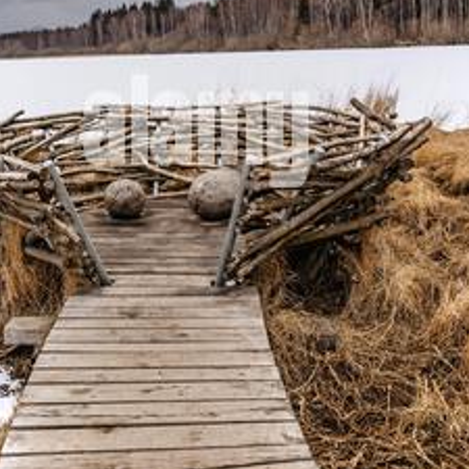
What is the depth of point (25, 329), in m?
4.875
